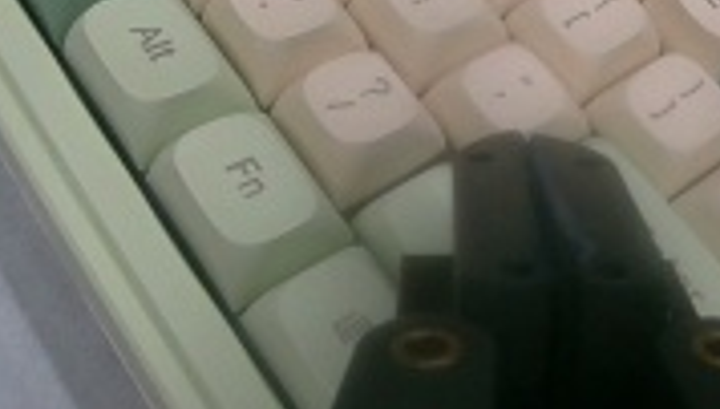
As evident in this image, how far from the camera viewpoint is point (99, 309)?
0.381ft

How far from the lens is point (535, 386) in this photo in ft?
0.255

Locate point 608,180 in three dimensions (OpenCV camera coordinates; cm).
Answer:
(2.6, -0.2, 8.8)

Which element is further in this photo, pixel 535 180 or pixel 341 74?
pixel 341 74

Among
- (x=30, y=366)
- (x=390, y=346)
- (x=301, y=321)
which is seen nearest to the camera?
(x=390, y=346)

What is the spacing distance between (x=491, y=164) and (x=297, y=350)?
3.1 centimetres

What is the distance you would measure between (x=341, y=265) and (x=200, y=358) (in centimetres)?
2.0

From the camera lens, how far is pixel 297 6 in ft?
0.401

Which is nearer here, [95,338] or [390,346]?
[390,346]

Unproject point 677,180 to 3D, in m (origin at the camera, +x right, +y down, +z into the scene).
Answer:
(0.044, -0.003, 0.117)

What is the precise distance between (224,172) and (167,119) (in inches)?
0.43

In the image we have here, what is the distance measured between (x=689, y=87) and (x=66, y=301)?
9.4 cm

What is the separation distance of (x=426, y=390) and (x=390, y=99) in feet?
0.187

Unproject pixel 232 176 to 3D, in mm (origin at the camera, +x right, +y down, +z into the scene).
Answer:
(-15, -4, 110)

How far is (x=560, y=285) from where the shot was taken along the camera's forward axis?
7.8 centimetres

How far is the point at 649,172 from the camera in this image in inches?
4.63

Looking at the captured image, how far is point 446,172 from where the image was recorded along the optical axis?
0.113m

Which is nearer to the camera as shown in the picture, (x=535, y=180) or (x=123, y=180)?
(x=535, y=180)

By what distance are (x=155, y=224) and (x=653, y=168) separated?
2.60 inches

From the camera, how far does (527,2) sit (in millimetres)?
128

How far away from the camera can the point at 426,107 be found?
0.120m

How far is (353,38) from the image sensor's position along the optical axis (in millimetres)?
122

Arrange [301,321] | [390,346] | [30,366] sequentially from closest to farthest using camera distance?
[390,346]
[301,321]
[30,366]
